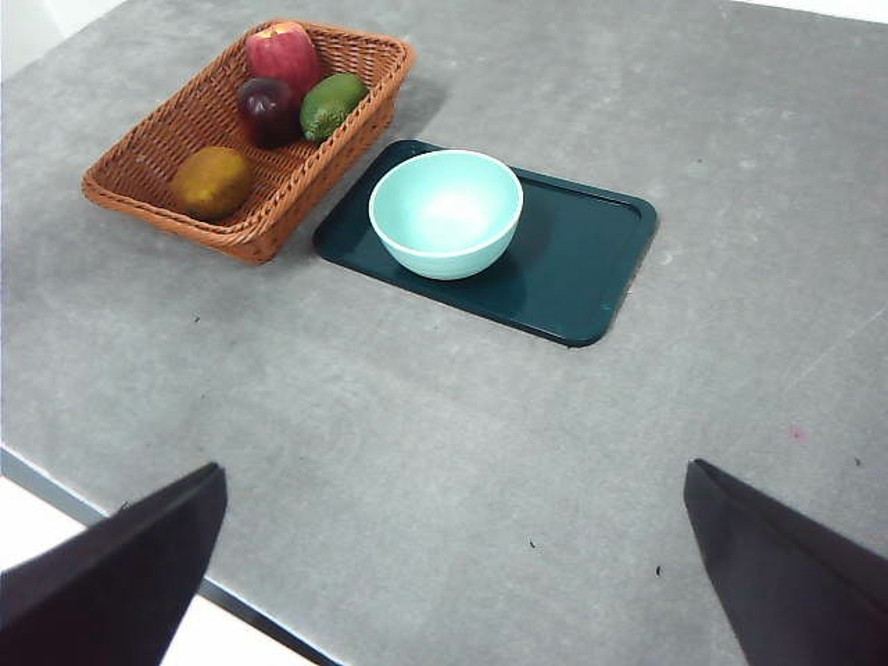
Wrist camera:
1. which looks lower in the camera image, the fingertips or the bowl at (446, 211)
The fingertips.
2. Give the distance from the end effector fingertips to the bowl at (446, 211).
0.432 metres.
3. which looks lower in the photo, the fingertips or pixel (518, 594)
Pixel (518, 594).
